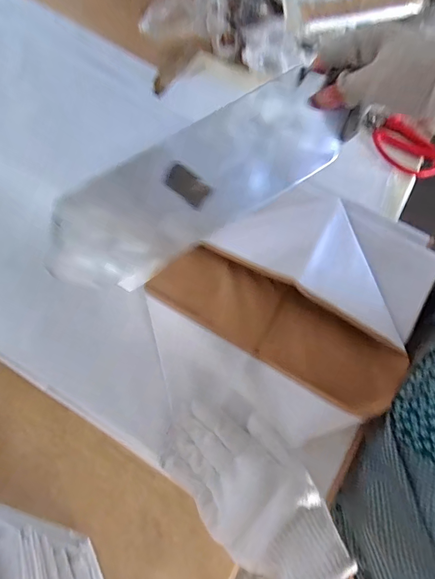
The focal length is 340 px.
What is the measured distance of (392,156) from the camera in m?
0.451

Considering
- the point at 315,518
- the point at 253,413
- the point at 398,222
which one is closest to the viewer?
the point at 315,518

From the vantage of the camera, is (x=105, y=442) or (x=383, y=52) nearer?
(x=383, y=52)

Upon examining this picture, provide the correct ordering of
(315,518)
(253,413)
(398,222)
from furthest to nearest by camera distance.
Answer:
1. (398,222)
2. (253,413)
3. (315,518)

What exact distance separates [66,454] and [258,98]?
39.5 cm

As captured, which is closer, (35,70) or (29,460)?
(29,460)

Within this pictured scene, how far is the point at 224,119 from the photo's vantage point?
0.307 m

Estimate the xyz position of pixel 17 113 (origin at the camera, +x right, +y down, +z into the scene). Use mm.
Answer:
(-262, -230, 444)

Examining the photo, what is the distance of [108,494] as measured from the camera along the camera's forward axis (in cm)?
33.1

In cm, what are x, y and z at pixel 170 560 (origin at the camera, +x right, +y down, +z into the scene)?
(-4.3, 25.0, 31.2)

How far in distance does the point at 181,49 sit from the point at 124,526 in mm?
599

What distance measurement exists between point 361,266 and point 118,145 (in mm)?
334

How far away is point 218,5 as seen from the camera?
19.31 inches

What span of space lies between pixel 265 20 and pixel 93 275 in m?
0.422

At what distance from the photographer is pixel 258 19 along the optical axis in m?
0.468

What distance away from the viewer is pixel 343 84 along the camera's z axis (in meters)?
0.314

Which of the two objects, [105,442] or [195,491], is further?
[105,442]

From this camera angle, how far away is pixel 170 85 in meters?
0.484

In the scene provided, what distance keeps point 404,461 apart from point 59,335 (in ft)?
1.158

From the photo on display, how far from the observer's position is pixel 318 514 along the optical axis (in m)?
0.283

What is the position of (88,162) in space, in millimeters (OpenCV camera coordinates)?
(-162, -160, 425)

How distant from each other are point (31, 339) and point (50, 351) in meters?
0.024

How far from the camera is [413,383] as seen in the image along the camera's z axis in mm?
327
